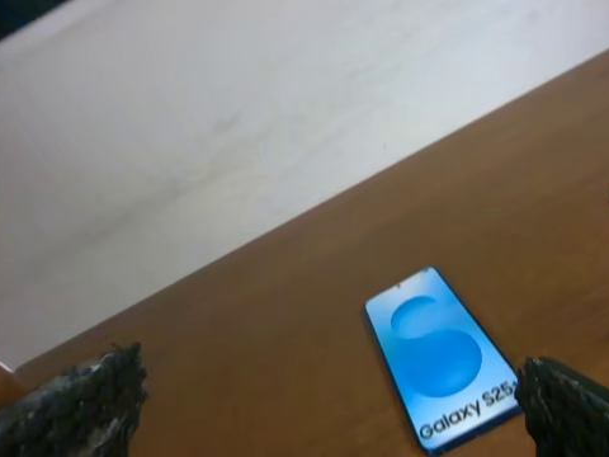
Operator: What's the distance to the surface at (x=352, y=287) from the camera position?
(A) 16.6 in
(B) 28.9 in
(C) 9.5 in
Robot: A
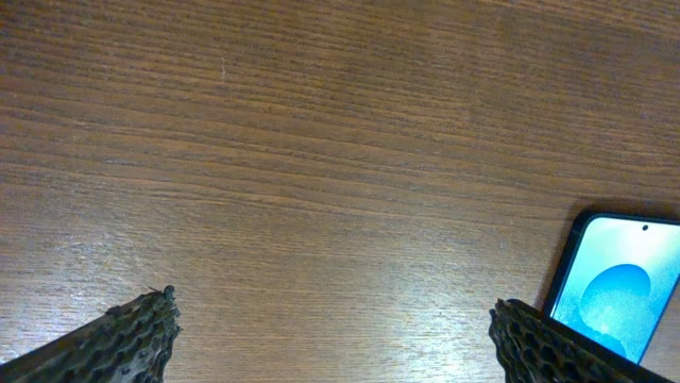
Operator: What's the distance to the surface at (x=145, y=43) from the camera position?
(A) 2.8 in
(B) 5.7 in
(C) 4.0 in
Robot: B
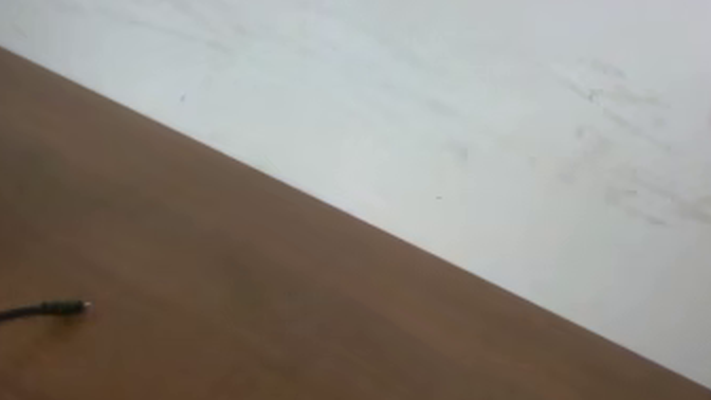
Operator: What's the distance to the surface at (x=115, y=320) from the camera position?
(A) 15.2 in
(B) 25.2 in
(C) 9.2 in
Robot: A
